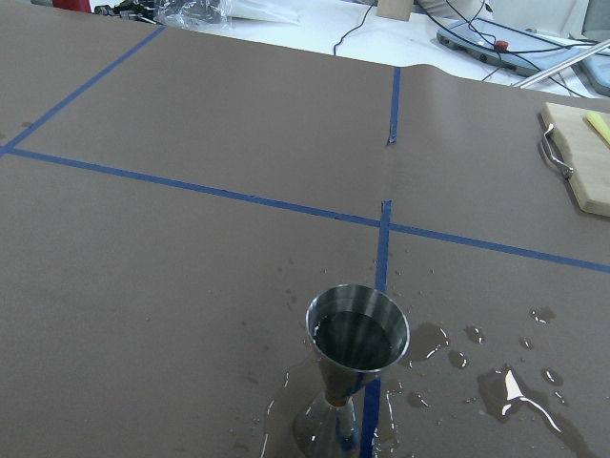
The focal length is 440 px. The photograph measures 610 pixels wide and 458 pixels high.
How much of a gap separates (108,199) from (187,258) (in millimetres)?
111

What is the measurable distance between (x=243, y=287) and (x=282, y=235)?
0.234 ft

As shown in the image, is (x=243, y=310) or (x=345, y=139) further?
(x=345, y=139)

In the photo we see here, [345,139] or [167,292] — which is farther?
[345,139]

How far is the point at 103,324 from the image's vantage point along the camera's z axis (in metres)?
0.322

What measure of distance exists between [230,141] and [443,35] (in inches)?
32.64

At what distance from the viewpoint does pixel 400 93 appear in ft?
2.147

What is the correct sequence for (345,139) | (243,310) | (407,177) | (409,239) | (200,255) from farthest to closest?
(345,139) → (407,177) → (409,239) → (200,255) → (243,310)

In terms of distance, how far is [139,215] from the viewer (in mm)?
410

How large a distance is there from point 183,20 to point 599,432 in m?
0.999

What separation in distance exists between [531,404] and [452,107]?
44.7 centimetres

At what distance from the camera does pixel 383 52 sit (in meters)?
1.051

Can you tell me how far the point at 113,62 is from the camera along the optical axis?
25.07 inches

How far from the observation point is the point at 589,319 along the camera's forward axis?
0.370 metres

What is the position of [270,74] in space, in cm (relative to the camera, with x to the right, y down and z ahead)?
(-5.2, -23.2, 65.8)

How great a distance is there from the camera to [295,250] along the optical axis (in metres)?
0.396

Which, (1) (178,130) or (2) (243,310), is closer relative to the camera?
(2) (243,310)

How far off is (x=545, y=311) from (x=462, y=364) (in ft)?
0.333

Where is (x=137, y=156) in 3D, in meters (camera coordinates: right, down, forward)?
(-0.180, -0.080, 0.477)

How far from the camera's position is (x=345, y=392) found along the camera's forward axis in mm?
218

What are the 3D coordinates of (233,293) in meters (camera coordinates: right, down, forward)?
(-0.058, 0.049, 0.354)

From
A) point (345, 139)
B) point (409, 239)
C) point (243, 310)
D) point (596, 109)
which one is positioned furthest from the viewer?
point (596, 109)

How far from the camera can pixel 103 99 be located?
557 mm
